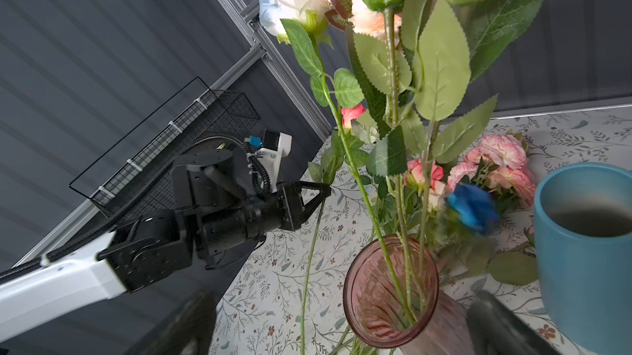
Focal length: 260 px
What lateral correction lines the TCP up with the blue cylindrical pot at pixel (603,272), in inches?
right: 7.7 in

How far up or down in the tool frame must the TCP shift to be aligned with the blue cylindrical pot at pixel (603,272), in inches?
down: 2.9 in

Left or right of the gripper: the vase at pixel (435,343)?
right

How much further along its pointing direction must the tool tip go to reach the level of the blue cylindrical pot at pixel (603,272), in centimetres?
approx. 8.0 cm

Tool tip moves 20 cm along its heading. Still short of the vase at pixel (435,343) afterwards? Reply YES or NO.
NO

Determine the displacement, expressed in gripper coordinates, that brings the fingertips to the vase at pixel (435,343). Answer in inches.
right: 3.6 in, then down: 7.4 in, then forward: 3.8 in

